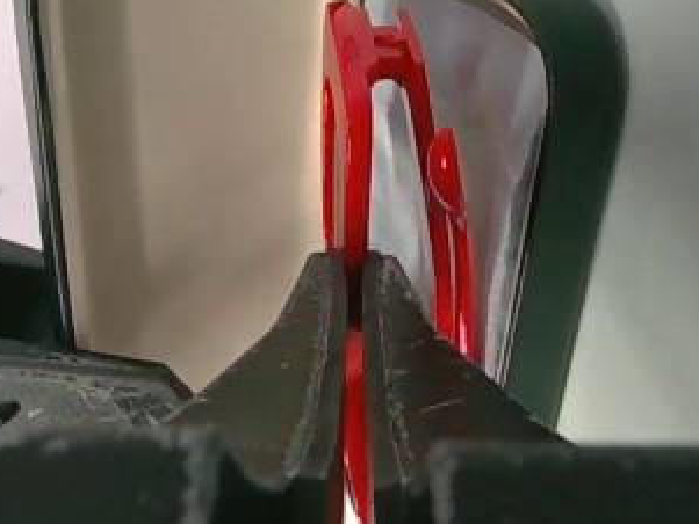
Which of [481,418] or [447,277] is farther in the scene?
[447,277]

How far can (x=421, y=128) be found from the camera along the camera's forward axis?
0.150 m

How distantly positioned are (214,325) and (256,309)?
0.42 inches

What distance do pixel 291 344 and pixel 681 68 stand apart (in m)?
0.064

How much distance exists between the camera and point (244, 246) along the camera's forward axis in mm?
208

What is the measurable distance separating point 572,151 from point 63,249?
0.341 ft

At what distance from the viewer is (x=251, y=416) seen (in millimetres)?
85

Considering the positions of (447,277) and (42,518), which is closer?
(42,518)

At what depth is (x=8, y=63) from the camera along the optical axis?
61.1 cm

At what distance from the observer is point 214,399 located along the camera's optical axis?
91 millimetres

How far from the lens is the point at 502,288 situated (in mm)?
148

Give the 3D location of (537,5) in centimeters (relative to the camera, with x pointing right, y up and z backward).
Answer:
(2.7, 3.7, -12.6)

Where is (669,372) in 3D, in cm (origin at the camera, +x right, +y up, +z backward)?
(4.7, -1.6, -13.4)

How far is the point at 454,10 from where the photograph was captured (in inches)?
5.84

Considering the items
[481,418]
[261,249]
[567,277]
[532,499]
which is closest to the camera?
[532,499]

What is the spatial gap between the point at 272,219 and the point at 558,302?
79 mm

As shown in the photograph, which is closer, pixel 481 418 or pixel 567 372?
pixel 481 418

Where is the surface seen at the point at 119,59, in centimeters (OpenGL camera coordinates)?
(-4.3, 3.8, -16.7)

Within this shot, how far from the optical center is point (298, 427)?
3.22 inches

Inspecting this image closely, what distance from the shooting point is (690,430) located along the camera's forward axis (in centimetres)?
13.3

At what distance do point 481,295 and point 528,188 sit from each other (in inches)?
0.99

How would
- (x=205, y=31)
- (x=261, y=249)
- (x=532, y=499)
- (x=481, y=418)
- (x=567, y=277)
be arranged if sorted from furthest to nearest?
1. (x=261, y=249)
2. (x=205, y=31)
3. (x=567, y=277)
4. (x=481, y=418)
5. (x=532, y=499)

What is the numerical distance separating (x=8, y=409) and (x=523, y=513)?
169mm
